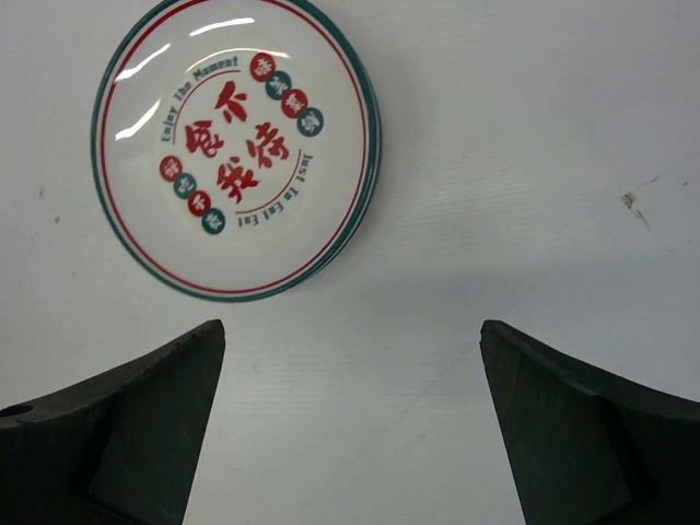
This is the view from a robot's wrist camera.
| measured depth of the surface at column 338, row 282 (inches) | 11.9 |
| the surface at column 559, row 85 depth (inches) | 10.3 |
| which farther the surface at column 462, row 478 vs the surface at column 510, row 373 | surface at column 462, row 478 |
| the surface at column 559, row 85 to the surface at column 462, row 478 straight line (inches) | 10.4 |
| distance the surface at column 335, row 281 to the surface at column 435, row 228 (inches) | 3.1 |
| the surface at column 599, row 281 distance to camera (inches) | 10.4 |
